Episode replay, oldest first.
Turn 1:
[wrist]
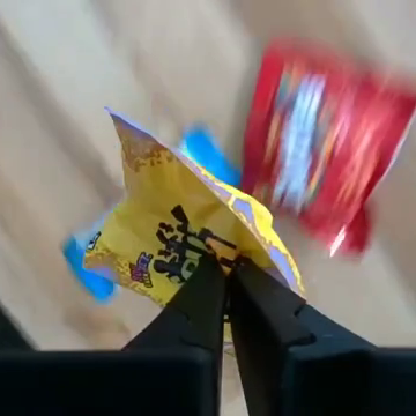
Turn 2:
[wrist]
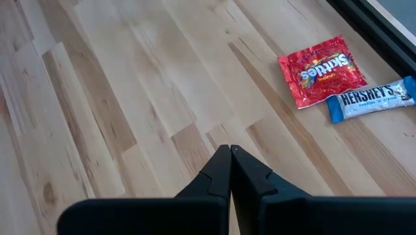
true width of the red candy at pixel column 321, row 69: 3 in
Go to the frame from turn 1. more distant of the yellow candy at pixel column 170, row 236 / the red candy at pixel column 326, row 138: the red candy
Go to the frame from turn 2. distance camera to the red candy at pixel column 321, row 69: 10 in
